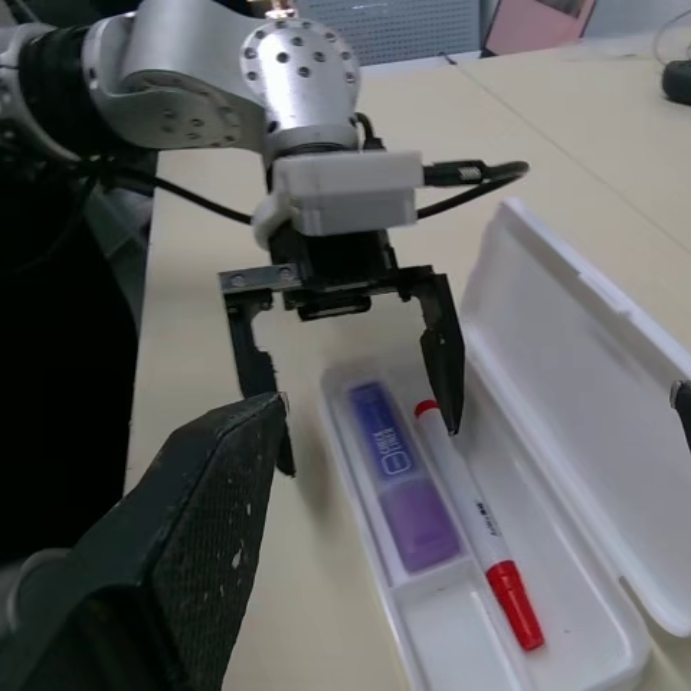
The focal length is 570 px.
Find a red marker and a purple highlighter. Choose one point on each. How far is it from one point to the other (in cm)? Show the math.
Red marker: pixel (484, 533), depth ≈ 25.5 cm
Purple highlighter: pixel (416, 517), depth ≈ 24.9 cm
Gap across the image ≈ 3.2 cm
Depth gap = 25.5 - 24.9 = 0.6 cm
Total distance = sqrt(gap across the image^2 + depth gap^2) = sqrt(3.2^2 + 0.6^2) = 3.3 cm
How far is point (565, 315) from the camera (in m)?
0.26
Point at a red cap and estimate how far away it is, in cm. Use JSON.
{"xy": [503, 576], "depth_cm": 23.4}
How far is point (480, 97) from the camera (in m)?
0.69
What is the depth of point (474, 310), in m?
0.33
